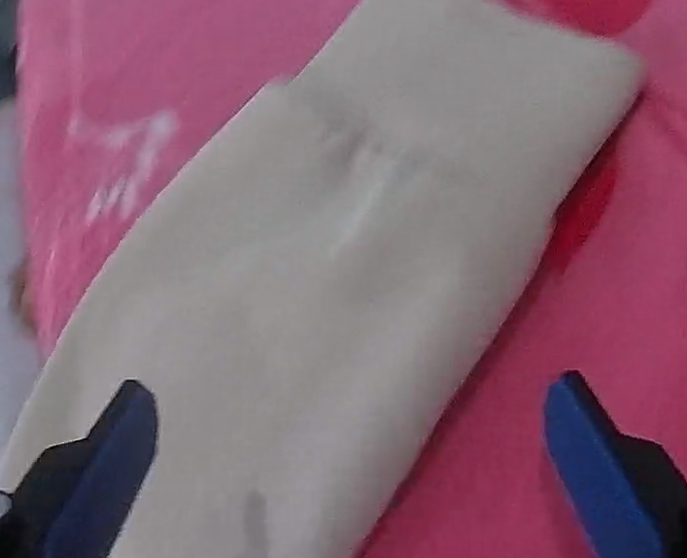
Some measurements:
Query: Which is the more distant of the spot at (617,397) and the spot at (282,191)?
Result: the spot at (282,191)
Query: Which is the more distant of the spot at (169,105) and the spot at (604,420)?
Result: the spot at (169,105)
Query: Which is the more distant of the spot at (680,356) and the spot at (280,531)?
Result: the spot at (280,531)
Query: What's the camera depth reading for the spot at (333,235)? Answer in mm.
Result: 169 millimeters
